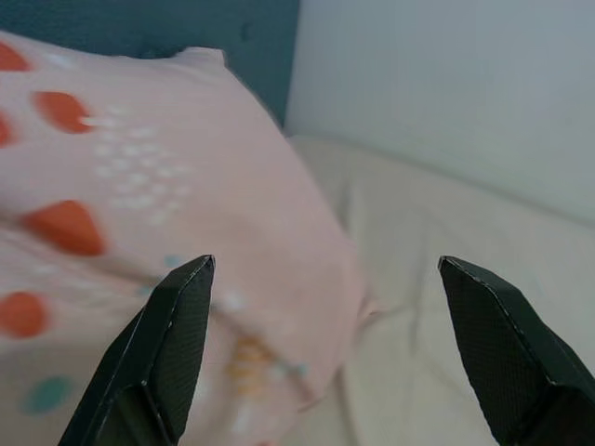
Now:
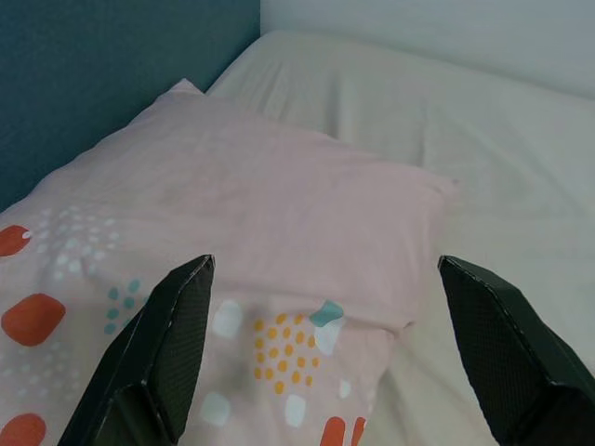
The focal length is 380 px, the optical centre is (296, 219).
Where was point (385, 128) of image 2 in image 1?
[385, 233]
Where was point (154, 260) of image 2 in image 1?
hidden
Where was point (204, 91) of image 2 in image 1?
hidden
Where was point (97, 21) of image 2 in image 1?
hidden
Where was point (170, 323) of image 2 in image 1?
on the gripper
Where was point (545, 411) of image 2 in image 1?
on the gripper
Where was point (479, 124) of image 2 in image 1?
[476, 236]
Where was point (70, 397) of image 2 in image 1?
out of view
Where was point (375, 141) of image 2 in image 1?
[374, 245]
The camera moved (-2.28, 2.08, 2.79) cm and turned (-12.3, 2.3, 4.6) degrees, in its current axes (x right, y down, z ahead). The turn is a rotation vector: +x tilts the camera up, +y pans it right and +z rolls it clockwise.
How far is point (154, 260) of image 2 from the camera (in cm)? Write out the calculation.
Match in image 1: hidden, so can't triangulate
Depth ~ 27.1 cm
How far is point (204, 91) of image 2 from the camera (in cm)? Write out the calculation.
Match in image 1: hidden, so can't triangulate
Depth ~ 64.5 cm
